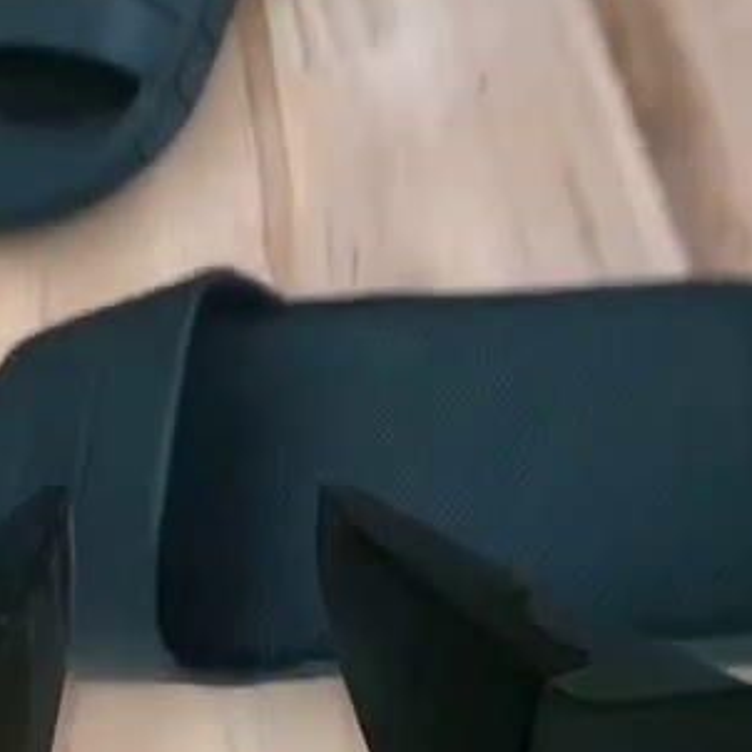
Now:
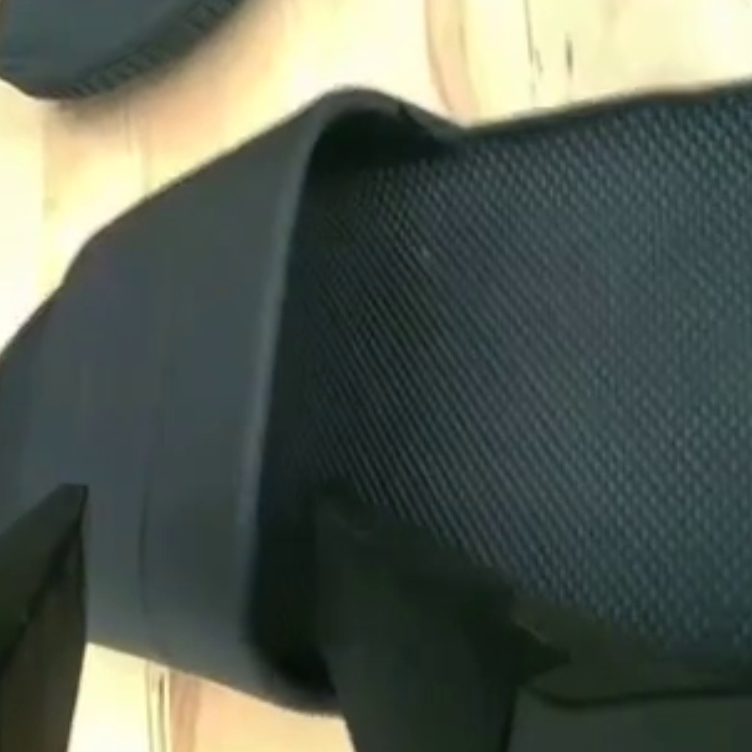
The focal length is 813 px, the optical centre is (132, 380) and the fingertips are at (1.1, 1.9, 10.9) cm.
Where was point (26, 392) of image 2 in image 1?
out of view
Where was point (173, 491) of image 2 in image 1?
[92, 537]
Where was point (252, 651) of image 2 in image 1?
[170, 656]
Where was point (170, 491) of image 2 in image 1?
[90, 537]
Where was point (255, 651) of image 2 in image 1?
[171, 656]
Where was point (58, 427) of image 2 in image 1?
out of view
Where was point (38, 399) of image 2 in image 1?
out of view
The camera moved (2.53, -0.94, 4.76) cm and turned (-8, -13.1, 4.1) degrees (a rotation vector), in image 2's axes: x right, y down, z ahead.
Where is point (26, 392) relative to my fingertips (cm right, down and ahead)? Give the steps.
Same point in image 1: out of view, so can't triangulate
Depth ≈ 17.0 cm
Right of the camera = (x − centre x) × depth / focal length = (26 − 132) × 17.0 / 813 = -2.2 cm
Down from the camera = (y − centre y) × depth / focal length = (392 − 380) × 17.0 / 813 = 0.3 cm
Offset = (right, down, depth) − fingertips = (-2.2, 0.3, 17.0) − (1.1, 1.9, 10.9) = (-3.3, -1.6, 6.1) cm
Is that point where the fingertips would close? no
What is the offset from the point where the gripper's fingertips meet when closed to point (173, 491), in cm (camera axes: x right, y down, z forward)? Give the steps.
Same point in image 1: (92, 537)
Lens distortion: small
With the camera's turn undone = (92, 537) rotated by (8, 13.1, -4.1) degrees = (286, 419)
Parallax in x = 286 − 173 = 113 px
Pixels from centre = 286 − 132 = 154 px
Depth = (focal length × move right − pixels from centre × move ahead) / parallax = (813 × 2.53 − 154 × 4.76) / 113 = (2056.89 − 733.04) / 113 = 1323.85 / 113 = 11.7 cm
Right of the camera = (x − centre x) × depth / focal length = (173 − 132) × 11.7 / 813 = 0.6 cm
Down from the camera = (y − centre y) × depth / focal length = (491 − 380) × 11.7 / 813 = 1.6 cm
Offset = (right, down, depth) − fingertips = (0.6, 1.6, 11.7) − (1.1, 1.9, 10.9) = (-0.5, -0.3, 0.8) cm
Is that point where the fingertips would close? maybe
